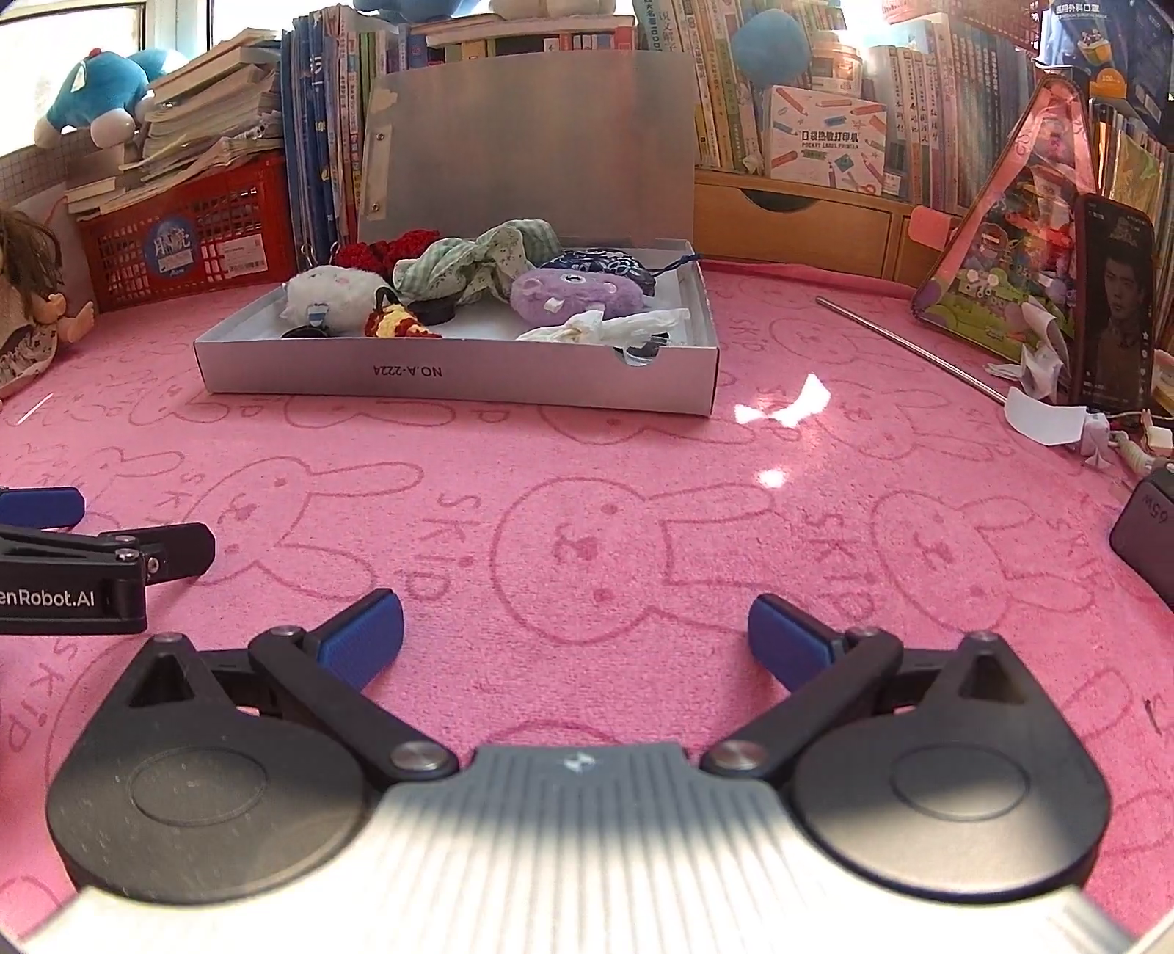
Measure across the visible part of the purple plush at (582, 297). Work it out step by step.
Physical size ≈ 8.1 cm
Edge pixels: (511, 297), (643, 297)
Size in the image = 643 − 511 = 132 px
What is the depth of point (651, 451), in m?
0.234
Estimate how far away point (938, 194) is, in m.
0.424
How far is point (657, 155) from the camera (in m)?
0.422
